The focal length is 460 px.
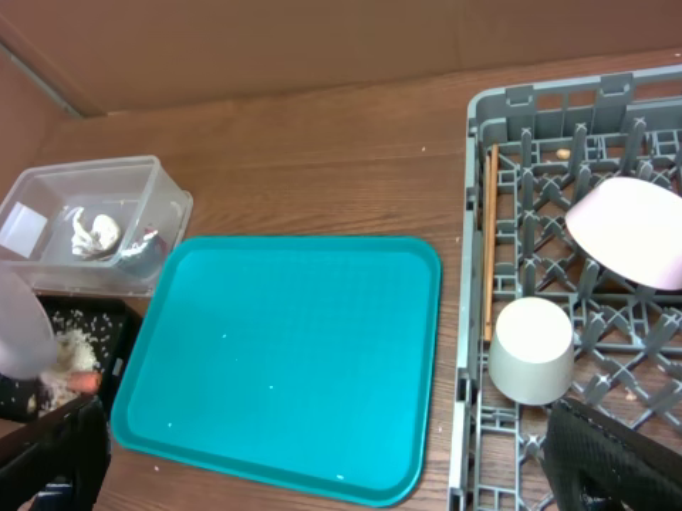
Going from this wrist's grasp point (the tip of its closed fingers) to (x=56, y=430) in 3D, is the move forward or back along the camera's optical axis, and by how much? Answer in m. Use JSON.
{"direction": "back", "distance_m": 0.019}

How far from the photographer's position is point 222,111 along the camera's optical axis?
0.850 metres

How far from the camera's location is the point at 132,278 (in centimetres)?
64.0

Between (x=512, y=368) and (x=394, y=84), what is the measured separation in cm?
51.2

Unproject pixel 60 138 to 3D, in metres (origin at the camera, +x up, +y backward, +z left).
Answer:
(0.263, -1.001, 0.628)

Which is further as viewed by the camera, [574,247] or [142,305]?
[142,305]

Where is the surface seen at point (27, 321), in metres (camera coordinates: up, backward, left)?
(-0.082, -0.552, 0.388)

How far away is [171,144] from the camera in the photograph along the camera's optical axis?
855mm

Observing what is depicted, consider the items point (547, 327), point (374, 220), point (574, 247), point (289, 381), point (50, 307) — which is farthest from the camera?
point (50, 307)

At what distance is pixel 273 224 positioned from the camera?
68.2 cm

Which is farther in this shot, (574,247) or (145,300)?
(145,300)

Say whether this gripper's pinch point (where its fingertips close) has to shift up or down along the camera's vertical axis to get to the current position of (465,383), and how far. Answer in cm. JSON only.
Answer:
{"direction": "down", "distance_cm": 8.0}

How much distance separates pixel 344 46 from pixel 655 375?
0.586 meters

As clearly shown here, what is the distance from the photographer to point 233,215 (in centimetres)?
71.8

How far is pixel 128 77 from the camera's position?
0.875 meters

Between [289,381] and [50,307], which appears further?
[50,307]

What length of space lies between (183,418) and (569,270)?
49.0cm

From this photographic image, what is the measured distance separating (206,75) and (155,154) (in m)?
0.175

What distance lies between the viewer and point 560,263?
19.86 inches

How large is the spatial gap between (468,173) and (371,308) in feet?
0.639

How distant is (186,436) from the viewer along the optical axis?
56.3 cm

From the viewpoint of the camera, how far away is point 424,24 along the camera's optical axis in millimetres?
645

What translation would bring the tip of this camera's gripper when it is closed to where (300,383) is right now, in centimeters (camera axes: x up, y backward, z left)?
(-11.9, -45.4, 4.5)

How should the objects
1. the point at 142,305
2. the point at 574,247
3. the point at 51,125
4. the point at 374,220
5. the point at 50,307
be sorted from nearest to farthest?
the point at 574,247, the point at 374,220, the point at 142,305, the point at 50,307, the point at 51,125

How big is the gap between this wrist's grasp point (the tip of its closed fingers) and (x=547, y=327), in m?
0.327

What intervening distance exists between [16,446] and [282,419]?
0.495m

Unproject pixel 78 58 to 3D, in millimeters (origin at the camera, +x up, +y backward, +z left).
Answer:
(378, -858, 503)
